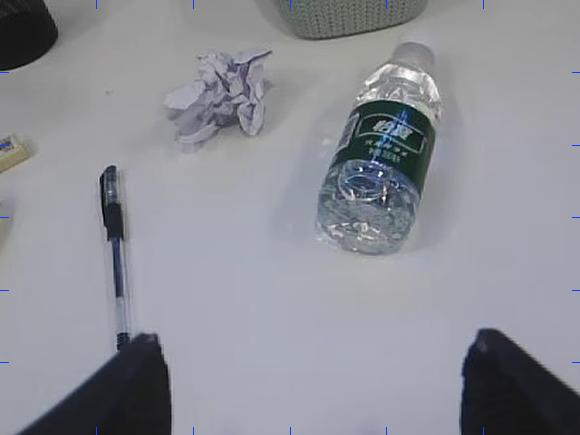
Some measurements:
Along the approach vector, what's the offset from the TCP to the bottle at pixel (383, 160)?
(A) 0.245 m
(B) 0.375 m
A

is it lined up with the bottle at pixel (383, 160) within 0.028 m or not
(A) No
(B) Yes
A

